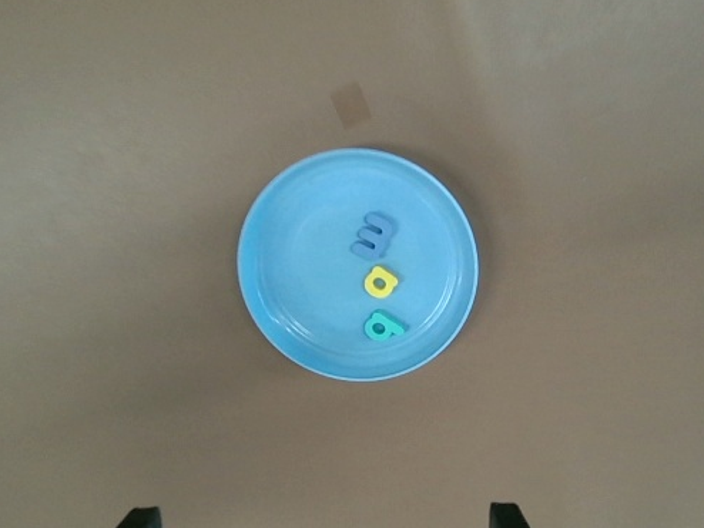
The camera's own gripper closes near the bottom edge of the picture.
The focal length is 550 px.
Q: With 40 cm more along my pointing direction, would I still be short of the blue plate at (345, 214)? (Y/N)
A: N.
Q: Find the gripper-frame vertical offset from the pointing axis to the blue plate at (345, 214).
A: Up: 11.3 cm.
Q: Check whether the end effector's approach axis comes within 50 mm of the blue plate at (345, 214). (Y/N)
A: N.
